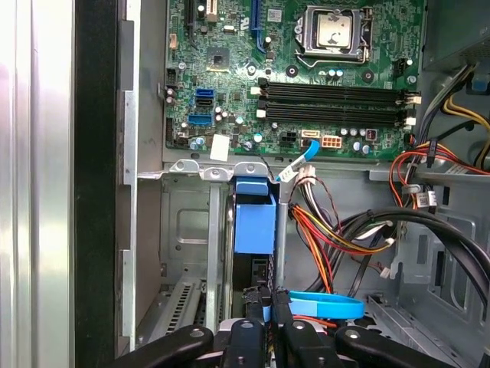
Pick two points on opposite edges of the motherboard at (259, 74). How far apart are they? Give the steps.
True span ≈ 24.5 cm
Edge pixels: (166, 71), (416, 80)
Span in the image = √((416 − 166)² + (80 − 71)²) = 250 px
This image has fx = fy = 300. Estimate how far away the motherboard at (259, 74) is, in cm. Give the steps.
Depth = focal length × true span / span in the image = 300 × 24.5 / 250 = 29.4 cm
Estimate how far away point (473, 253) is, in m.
0.207
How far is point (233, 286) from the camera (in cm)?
16.9
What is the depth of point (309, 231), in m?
0.259
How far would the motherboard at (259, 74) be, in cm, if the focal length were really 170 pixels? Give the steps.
Depth = focal length × true span / span in the image = 170 × 24.5 / 250 = 16.7 cm
